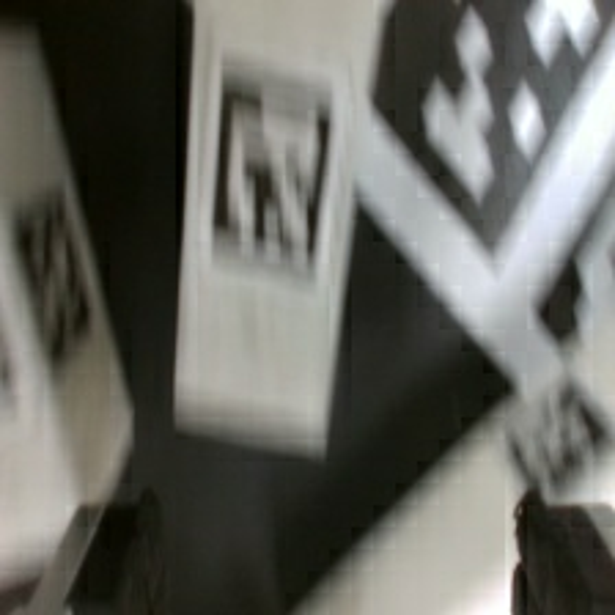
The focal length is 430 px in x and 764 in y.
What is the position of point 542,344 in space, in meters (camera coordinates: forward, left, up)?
(0.124, -0.065, -0.007)

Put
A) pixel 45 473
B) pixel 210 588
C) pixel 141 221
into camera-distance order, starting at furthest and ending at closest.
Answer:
pixel 210 588
pixel 141 221
pixel 45 473

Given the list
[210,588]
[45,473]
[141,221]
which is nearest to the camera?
[45,473]

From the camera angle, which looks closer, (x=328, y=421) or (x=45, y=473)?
(x=45, y=473)

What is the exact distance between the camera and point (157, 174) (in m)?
0.111

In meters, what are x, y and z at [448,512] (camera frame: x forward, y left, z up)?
(0.128, -0.040, -0.035)

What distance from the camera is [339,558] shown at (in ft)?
0.437

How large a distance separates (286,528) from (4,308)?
80 millimetres

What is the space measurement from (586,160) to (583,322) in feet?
0.086

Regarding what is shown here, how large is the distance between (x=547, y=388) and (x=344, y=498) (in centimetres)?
6.1

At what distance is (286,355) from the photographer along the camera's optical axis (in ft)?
0.293

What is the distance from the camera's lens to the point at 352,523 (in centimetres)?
13.1

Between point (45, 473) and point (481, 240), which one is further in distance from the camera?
point (481, 240)

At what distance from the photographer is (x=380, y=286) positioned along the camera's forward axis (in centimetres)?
11.9

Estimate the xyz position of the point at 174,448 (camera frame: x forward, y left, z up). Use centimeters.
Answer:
(12.5, 3.9, -2.4)

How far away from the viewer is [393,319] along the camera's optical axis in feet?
0.397

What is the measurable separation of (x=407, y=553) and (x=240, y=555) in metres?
0.051

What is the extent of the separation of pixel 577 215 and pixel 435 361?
44 millimetres

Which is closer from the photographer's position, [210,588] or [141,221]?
[141,221]

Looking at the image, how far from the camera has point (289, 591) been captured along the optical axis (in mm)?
135

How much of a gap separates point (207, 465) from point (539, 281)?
98 mm

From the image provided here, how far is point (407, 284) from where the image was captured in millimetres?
119

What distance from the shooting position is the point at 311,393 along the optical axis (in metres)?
0.092
